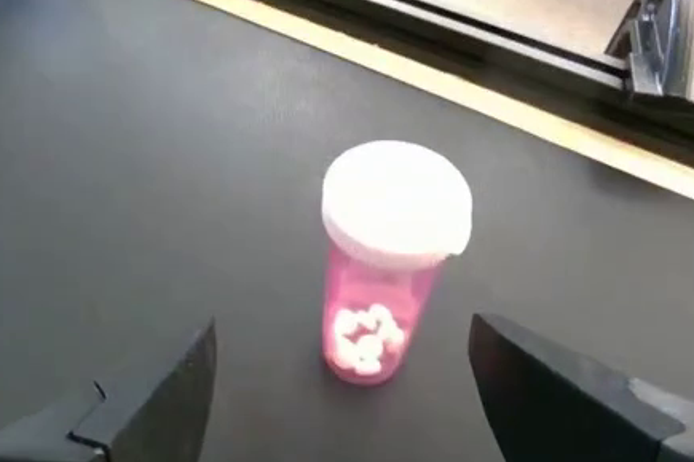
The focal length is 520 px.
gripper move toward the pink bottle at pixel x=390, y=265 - right by 0 cm; up by 2 cm; back by 1 cm
